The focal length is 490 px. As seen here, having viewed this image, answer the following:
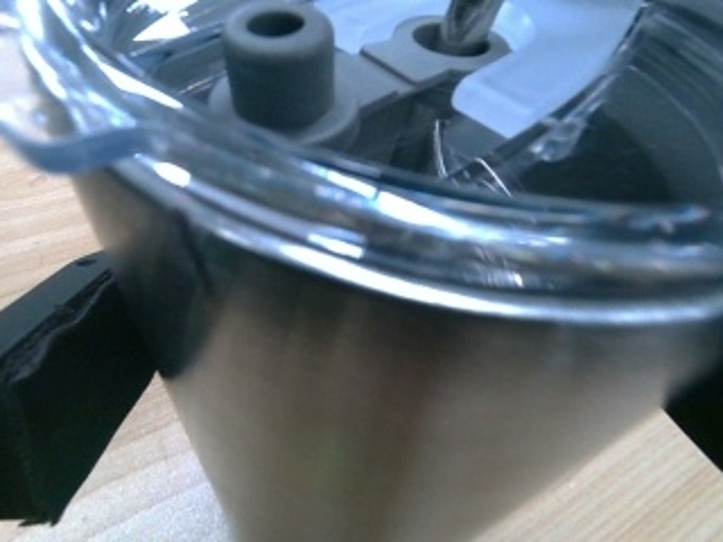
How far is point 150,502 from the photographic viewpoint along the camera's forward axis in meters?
0.164

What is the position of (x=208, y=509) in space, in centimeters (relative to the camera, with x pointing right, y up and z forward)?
(-5.2, -8.1, 16.5)

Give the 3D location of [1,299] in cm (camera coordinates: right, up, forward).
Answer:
(-15.4, -1.2, 20.7)

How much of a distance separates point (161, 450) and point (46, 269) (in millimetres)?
105

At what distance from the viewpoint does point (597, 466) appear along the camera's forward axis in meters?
0.187

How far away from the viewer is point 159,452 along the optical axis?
0.174m

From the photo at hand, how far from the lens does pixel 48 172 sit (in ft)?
0.837

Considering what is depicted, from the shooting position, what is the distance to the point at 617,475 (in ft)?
0.610

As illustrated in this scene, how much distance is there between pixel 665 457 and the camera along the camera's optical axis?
0.192m

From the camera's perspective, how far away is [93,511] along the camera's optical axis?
16.1cm

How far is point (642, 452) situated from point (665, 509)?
2.1cm

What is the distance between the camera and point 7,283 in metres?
0.213

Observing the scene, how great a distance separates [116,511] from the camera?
0.531 feet

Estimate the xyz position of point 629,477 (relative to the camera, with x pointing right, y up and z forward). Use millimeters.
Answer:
(102, -79, 186)
